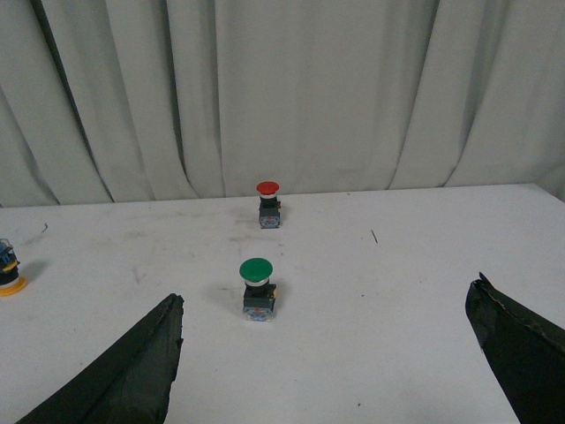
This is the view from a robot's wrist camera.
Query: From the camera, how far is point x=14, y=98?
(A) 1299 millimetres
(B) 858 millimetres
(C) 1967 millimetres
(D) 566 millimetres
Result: (D)
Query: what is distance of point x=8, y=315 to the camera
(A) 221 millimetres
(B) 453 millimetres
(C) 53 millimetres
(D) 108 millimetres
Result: (B)
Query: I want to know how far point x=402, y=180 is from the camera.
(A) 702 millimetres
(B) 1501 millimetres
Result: (A)
